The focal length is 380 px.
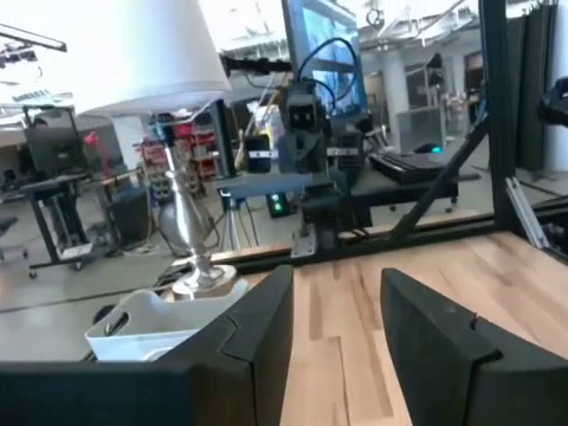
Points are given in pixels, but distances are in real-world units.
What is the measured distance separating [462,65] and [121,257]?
3.83 meters

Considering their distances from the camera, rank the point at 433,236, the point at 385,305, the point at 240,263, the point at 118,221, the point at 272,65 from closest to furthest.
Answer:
the point at 385,305
the point at 433,236
the point at 240,263
the point at 272,65
the point at 118,221

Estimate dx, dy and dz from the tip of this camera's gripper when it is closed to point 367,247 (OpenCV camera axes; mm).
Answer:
(135, 43, 576)

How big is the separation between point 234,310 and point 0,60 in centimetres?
495.3

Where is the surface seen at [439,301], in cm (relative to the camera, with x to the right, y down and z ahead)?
(3.4, 1.9, 8.1)

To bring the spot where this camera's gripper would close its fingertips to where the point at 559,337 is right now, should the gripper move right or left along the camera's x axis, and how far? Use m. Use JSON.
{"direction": "right", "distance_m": 0.264}

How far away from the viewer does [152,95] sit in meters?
0.55

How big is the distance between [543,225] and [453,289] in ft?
1.02

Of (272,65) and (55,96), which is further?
(55,96)

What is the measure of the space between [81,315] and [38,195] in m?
1.47

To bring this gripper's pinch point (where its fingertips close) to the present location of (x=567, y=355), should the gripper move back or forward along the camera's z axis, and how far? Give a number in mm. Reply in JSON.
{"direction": "forward", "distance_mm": 238}

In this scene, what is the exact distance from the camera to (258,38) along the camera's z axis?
13.355 feet

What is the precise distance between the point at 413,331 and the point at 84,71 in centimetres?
61.4

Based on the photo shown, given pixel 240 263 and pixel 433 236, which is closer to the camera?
pixel 433 236

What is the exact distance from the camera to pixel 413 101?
3.78 meters

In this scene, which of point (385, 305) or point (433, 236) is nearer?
point (385, 305)

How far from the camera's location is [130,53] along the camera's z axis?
0.55 meters

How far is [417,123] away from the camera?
93.25 inches

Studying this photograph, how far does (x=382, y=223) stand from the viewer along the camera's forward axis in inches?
36.90

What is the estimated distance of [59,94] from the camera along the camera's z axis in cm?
420.7

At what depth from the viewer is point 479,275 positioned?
52.3 centimetres

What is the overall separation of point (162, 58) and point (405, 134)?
2040 mm

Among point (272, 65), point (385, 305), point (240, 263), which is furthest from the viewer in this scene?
point (272, 65)

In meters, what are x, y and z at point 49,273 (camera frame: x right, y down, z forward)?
(-2.242, 0.585, 3.745)

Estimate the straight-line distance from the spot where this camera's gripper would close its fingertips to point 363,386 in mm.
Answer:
322

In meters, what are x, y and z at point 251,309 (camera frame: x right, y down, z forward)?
(-0.007, 0.020, 0.078)

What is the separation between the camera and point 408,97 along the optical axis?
3.80 meters
